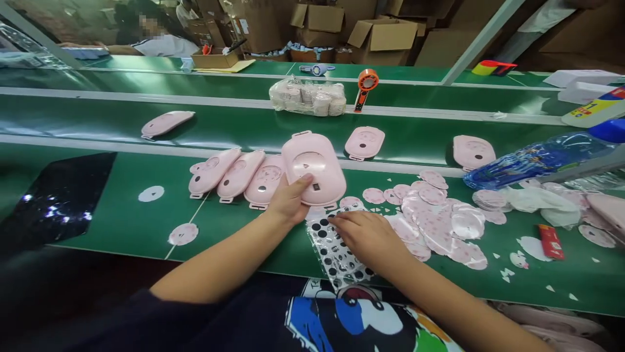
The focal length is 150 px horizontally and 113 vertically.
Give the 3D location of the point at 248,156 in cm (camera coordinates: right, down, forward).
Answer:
(-15.5, -6.6, 37.3)

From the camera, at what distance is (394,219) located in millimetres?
315

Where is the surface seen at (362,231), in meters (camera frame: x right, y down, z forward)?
(0.073, 0.106, 0.225)

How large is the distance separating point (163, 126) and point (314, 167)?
1.889ft

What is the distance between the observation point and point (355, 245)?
8.87 inches

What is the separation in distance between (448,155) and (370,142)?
0.235 meters

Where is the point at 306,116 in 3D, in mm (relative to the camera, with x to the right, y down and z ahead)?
(-23, -302, 586)

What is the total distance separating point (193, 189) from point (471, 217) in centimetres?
60.7

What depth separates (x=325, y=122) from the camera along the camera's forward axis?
0.595m

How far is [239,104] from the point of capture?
613mm

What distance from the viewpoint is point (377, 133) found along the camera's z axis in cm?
45.6

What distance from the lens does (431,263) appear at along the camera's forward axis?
0.269 meters

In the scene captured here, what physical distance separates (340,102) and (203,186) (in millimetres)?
520

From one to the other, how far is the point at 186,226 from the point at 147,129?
0.467 meters

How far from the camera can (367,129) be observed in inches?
18.22

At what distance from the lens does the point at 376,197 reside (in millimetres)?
347

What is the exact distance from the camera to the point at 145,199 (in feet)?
1.181

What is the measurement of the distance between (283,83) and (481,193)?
685mm
